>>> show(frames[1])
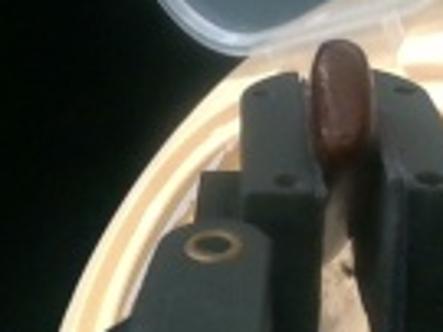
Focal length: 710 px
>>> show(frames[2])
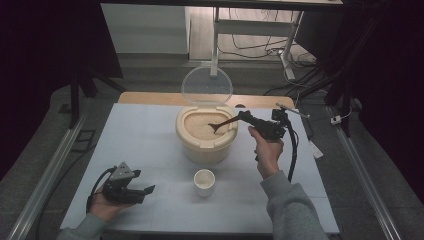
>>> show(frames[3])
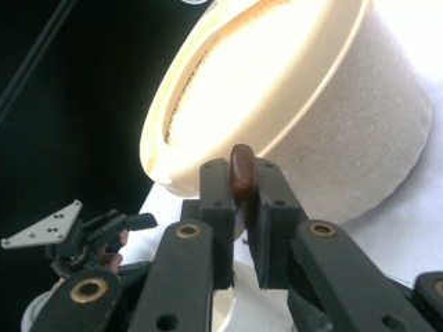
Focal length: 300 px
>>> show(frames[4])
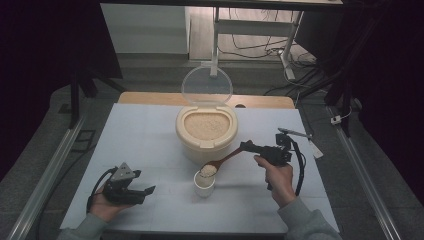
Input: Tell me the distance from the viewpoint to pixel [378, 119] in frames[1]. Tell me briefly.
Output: The depth at pixel [378, 119] in frames[1] is 93 mm.
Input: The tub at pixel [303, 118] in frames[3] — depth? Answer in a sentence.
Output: The tub at pixel [303, 118] in frames[3] is at a depth of 151 mm.
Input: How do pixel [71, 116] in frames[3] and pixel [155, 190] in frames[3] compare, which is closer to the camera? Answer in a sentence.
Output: Between pixel [71, 116] in frames[3] and pixel [155, 190] in frames[3], the one that comes first in depth is pixel [155, 190] in frames[3].
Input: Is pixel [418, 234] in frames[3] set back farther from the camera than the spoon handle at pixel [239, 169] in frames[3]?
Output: Yes
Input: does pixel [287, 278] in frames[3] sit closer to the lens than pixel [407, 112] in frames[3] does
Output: Yes
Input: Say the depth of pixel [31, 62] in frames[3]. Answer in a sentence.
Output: Along the camera's viewing axis, pixel [31, 62] in frames[3] is 989 mm out.
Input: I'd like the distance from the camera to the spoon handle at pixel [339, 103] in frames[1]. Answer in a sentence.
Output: In camera coordinates, the spoon handle at pixel [339, 103] in frames[1] has a depth of 92 mm.
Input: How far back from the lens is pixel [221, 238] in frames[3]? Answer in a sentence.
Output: Pixel [221, 238] in frames[3] lies at roughly 80 mm from the camera.
